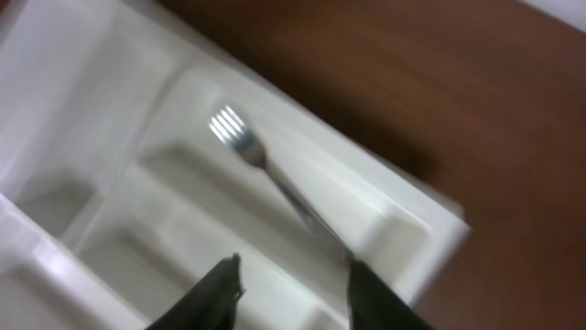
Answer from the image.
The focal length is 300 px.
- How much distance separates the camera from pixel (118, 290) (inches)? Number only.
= 10.1
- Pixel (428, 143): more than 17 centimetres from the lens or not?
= yep
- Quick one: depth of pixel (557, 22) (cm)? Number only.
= 27.3
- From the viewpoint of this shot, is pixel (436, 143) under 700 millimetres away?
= yep
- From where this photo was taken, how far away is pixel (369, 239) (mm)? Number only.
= 271
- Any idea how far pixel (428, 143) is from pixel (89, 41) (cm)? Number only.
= 35.7
